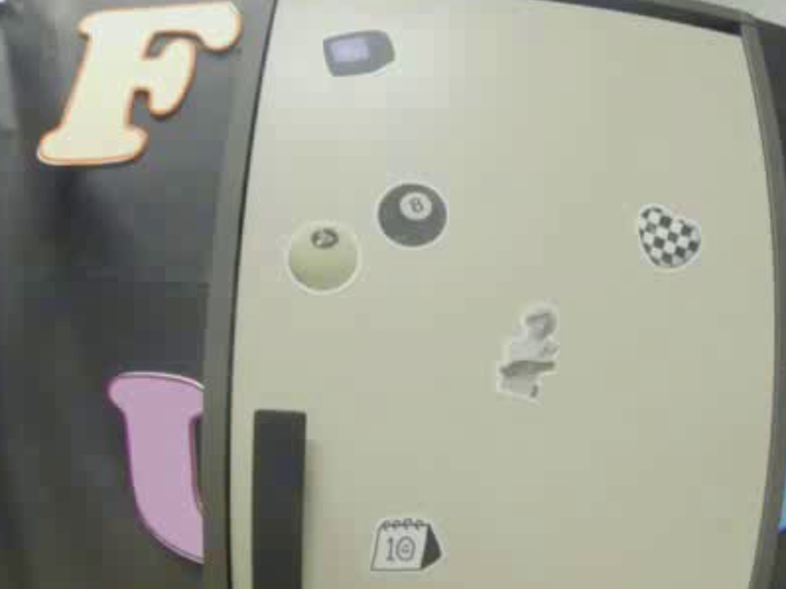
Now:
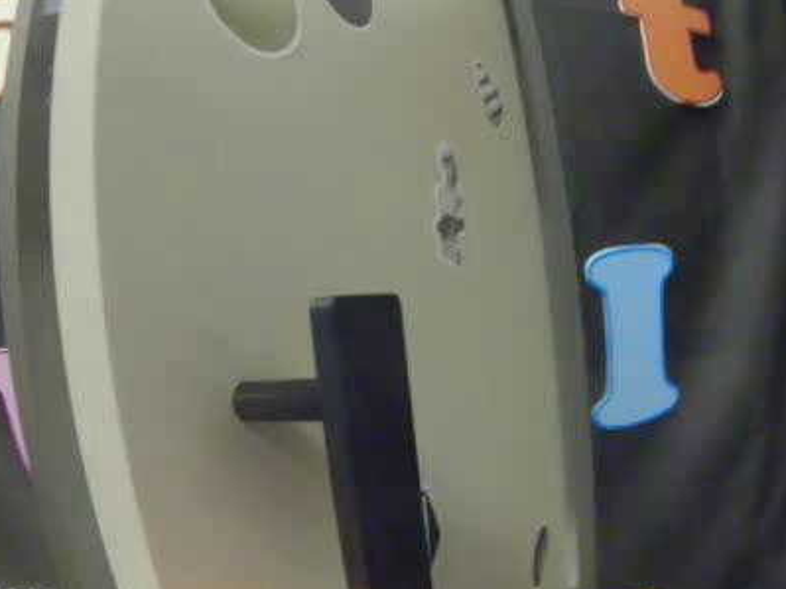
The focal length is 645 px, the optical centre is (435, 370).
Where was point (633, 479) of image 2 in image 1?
hidden
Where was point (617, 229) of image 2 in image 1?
hidden
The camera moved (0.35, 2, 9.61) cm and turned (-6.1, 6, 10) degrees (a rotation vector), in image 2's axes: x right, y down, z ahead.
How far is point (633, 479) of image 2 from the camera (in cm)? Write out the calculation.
Match in image 1: hidden, so can't triangulate
Depth by eye ≈ 44.5 cm
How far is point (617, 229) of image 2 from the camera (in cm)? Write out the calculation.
Match in image 1: hidden, so can't triangulate
Depth by eye ≈ 41.0 cm
